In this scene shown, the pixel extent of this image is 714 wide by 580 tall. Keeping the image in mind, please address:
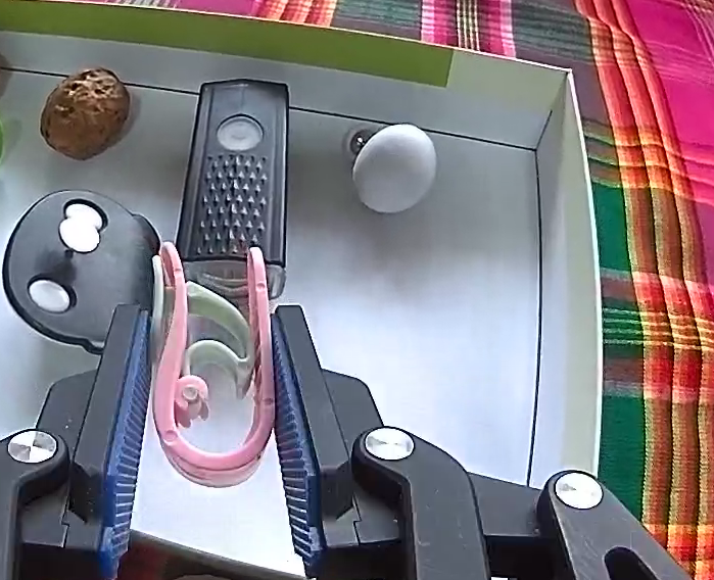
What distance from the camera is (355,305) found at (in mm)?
168

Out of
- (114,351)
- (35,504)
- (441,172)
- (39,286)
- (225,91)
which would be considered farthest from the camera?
(441,172)

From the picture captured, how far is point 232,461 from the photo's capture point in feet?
0.349

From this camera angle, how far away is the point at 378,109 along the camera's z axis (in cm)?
19.4

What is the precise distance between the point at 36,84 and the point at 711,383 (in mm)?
247

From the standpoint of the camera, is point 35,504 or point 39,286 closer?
point 35,504

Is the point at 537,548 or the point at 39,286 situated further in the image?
the point at 39,286

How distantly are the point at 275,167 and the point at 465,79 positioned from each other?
0.218 feet

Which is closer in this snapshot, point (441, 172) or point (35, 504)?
point (35, 504)

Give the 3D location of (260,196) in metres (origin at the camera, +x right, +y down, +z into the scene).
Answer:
(-0.024, -0.023, 0.155)

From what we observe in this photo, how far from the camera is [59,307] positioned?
0.137m

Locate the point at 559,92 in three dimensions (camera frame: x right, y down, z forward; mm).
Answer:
(64, -56, 179)

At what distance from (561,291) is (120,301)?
0.112 metres

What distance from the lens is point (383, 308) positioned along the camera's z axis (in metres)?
0.169

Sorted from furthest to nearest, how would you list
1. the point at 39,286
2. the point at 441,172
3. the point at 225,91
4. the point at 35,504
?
1. the point at 441,172
2. the point at 225,91
3. the point at 39,286
4. the point at 35,504

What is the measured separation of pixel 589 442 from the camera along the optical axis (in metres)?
0.119

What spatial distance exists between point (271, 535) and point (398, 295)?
7.1 cm

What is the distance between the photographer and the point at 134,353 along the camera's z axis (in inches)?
4.06

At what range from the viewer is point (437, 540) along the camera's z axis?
71 millimetres

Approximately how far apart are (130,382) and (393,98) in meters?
0.129

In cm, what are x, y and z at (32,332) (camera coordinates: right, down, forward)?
(-8.5, 1.4, 15.2)

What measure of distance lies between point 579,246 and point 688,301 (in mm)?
59

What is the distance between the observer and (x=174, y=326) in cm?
11.5
